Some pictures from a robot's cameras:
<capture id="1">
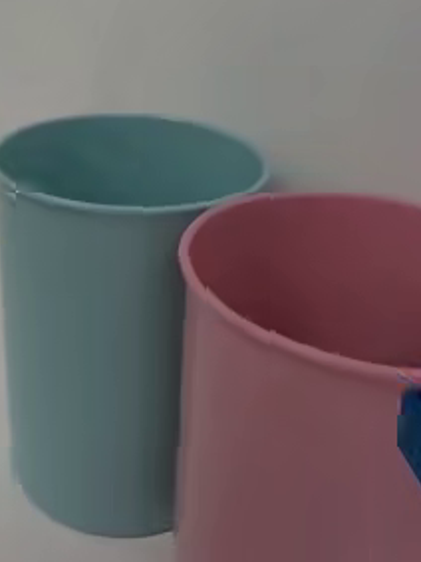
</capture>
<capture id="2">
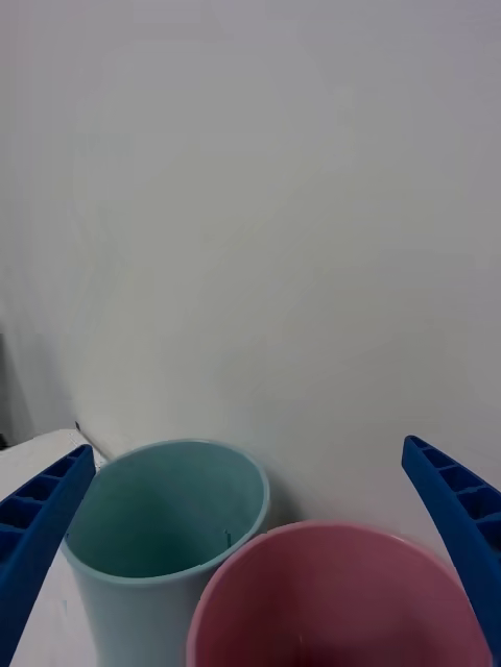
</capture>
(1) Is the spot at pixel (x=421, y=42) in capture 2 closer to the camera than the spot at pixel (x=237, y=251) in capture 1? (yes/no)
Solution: Yes.
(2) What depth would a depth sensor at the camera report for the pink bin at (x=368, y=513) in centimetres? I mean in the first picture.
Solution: 31.4
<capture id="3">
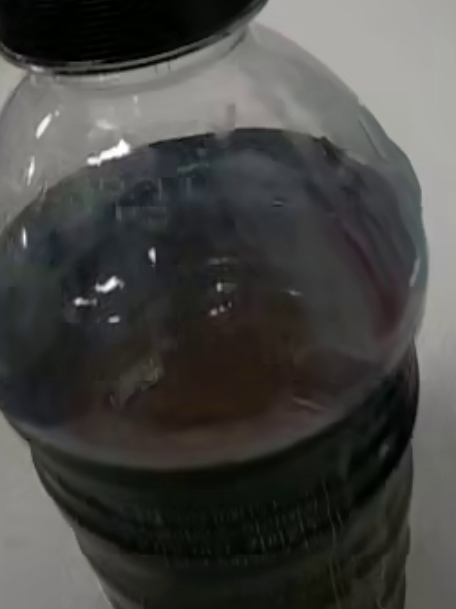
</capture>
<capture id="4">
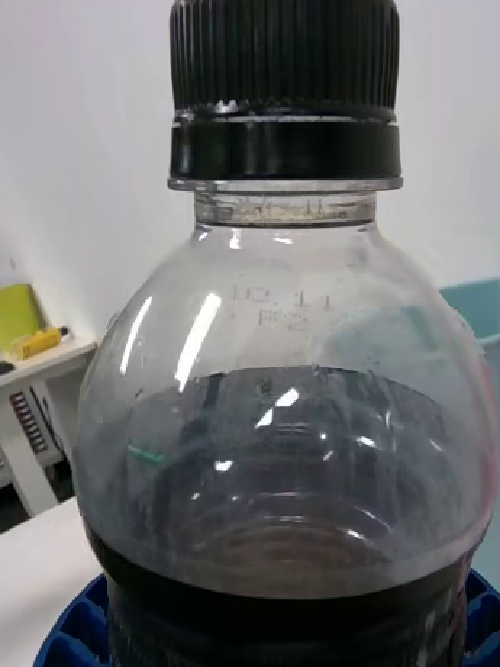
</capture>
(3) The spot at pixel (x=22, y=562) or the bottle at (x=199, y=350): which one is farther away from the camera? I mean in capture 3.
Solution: spot at pixel (x=22, y=562)
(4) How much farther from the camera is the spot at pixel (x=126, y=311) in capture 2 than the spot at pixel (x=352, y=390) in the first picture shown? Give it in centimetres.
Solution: 27.5
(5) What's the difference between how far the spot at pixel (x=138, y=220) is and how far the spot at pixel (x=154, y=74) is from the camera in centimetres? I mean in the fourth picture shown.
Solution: 24.1
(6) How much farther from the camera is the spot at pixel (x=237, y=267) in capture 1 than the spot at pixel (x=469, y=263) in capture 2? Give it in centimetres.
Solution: 20.0
